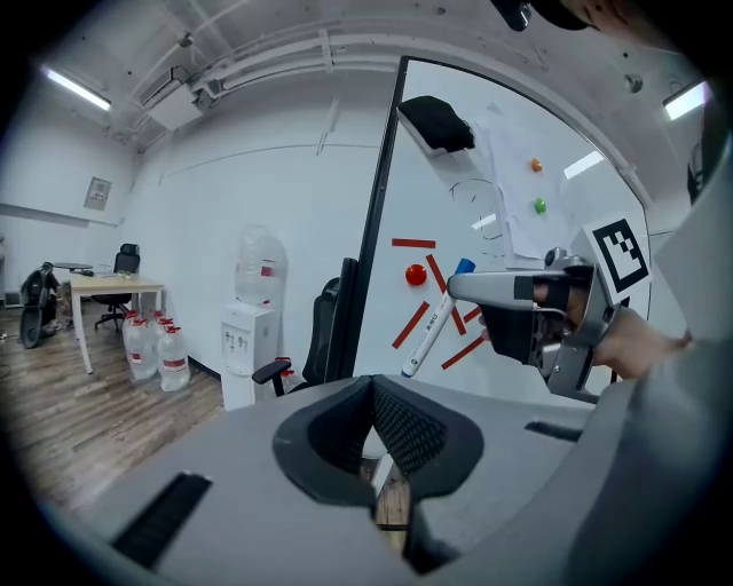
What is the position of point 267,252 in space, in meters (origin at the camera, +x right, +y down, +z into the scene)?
(-0.624, -0.245, 0.973)

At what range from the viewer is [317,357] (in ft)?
3.176

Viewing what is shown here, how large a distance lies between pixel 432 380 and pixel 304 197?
131.3 cm

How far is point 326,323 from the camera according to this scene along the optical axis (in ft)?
3.245

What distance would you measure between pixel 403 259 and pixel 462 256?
0.089m

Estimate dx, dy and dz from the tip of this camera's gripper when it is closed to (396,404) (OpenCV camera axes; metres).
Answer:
(0.007, 0.004, -0.032)

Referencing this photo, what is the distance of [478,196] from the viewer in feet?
0.752

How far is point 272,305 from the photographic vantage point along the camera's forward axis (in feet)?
3.488

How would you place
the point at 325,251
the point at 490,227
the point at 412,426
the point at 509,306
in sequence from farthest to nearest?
1. the point at 325,251
2. the point at 490,227
3. the point at 509,306
4. the point at 412,426

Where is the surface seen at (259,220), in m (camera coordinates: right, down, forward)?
(-0.830, -0.548, 1.143)

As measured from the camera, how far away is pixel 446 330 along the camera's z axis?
240 millimetres

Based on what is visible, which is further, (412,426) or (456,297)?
(456,297)

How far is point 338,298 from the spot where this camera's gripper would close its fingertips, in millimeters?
143

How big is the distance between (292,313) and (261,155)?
1.422 meters

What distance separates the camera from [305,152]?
111.0cm

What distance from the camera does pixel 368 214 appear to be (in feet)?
0.791

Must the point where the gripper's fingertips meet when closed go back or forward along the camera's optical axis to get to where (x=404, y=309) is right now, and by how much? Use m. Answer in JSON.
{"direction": "forward", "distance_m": 0.133}

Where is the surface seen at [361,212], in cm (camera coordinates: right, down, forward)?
(-4.4, -52.3, 107.6)

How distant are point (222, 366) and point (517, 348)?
143.3cm

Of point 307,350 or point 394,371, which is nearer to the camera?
point 394,371

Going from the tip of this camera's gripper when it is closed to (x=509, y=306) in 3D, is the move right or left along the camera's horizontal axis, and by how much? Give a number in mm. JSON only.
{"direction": "right", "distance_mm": 108}

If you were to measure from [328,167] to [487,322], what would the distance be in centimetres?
139.2

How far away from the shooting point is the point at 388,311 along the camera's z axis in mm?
245

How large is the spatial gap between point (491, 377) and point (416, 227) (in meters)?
0.275

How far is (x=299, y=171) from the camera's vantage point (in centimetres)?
111.3

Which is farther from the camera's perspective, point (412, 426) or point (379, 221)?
point (379, 221)

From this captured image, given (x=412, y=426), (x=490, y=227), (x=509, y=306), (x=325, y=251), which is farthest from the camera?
(x=325, y=251)
